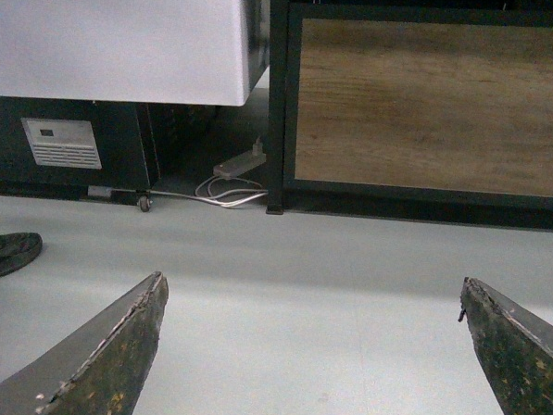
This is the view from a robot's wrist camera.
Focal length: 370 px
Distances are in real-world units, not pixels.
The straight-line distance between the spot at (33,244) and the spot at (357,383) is 32 inches.
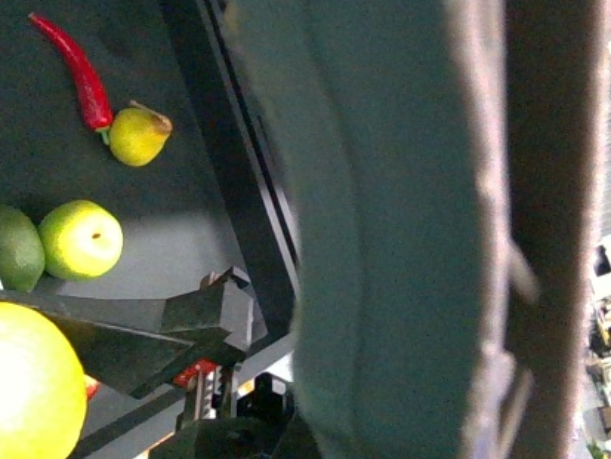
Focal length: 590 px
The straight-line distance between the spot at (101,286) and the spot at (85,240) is 4 inches.
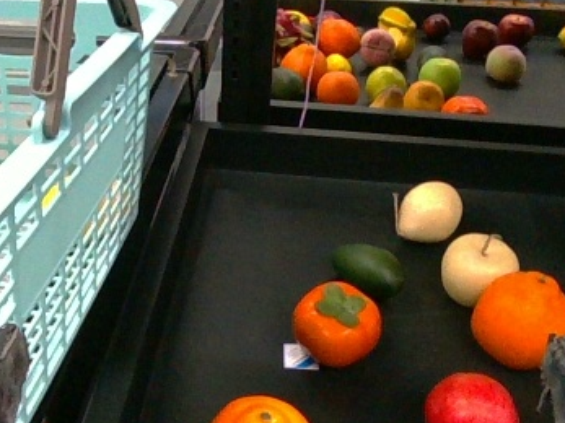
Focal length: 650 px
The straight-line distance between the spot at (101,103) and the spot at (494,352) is 19 inches.
